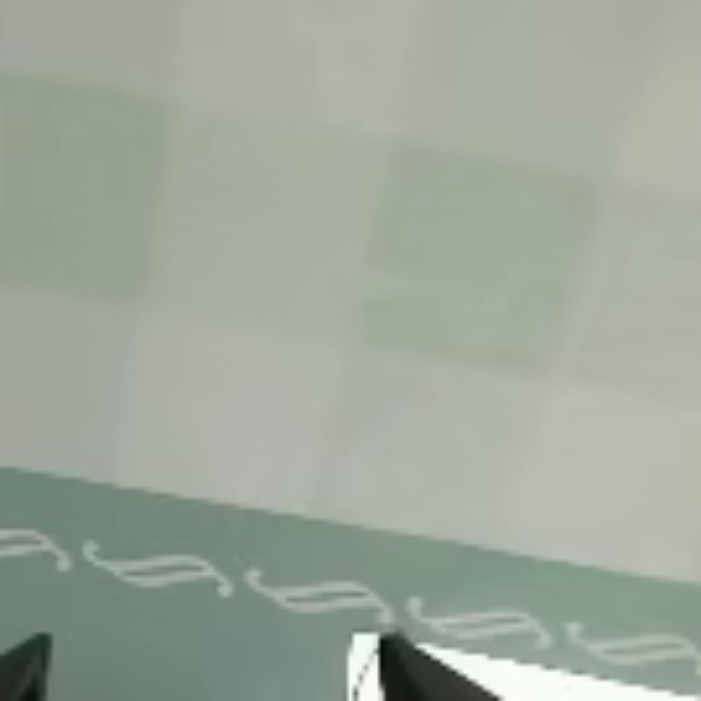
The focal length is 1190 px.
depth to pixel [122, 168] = 231 millimetres.
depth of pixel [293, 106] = 229 millimetres.
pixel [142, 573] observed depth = 269 millimetres.
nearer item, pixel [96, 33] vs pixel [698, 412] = Pixel [96, 33].
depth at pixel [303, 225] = 239 millimetres.
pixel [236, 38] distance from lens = 223 millimetres.
